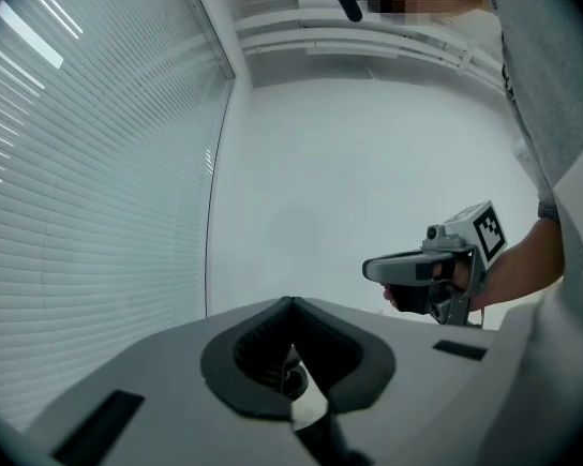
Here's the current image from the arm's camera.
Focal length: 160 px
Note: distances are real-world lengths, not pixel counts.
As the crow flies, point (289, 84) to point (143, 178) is 138.4 cm.
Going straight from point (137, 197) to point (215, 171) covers 41.0 cm.
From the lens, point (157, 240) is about 39.3 cm away.
